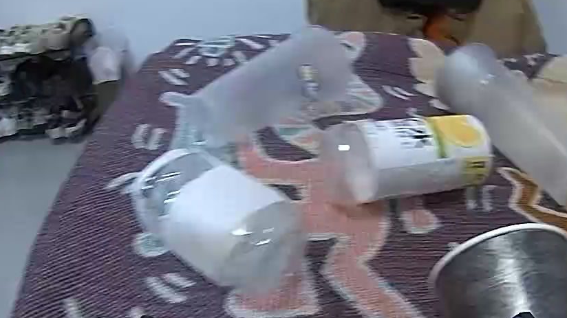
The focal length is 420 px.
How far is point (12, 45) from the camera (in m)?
1.316
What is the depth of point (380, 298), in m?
0.271
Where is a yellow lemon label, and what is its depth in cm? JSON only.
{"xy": [414, 155], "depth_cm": 30.7}
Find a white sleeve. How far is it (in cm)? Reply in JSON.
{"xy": [224, 216], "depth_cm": 23.5}
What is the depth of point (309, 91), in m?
0.403
